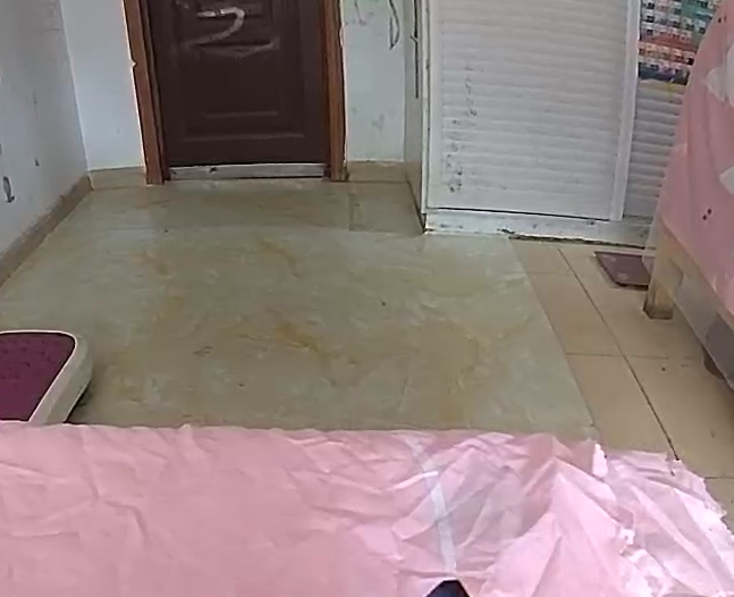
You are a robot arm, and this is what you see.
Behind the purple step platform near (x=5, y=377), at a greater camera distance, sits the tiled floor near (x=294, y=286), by 2.3 ft.
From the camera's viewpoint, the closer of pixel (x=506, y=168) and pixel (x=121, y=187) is pixel (x=506, y=168).
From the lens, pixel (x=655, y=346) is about 6.3 ft away.
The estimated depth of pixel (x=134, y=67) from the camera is 9.2 ft.
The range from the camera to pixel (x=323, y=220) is 8.7 ft.
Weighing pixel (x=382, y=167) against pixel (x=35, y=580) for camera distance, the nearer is pixel (x=35, y=580).
